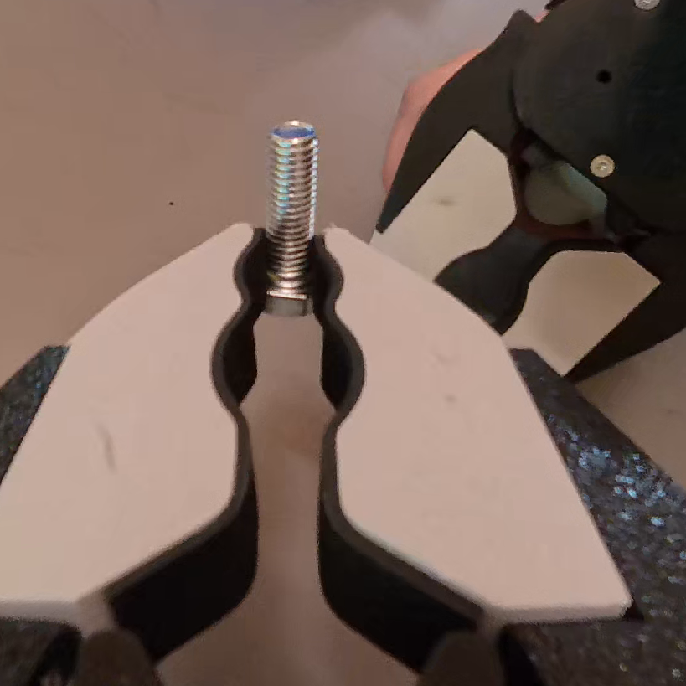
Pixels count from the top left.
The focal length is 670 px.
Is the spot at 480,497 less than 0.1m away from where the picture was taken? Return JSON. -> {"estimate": true}
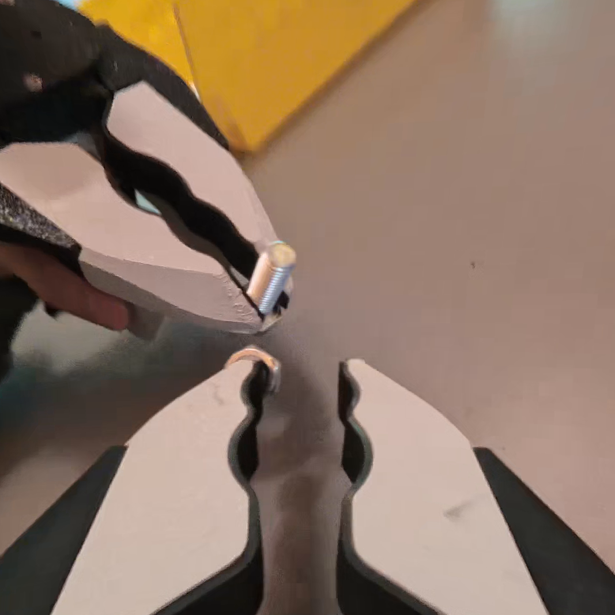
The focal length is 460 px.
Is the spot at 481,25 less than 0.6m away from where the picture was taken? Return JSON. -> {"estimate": true}
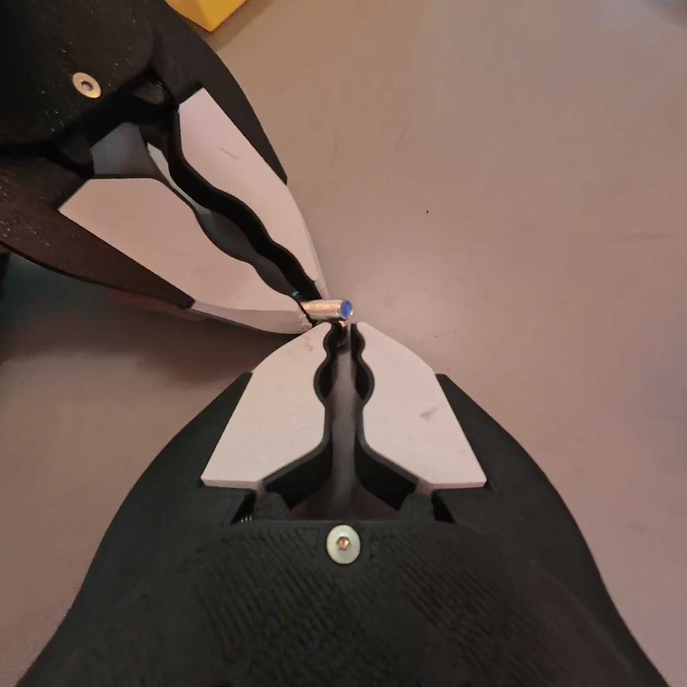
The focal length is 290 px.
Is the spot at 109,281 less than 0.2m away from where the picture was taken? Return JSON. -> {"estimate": true}
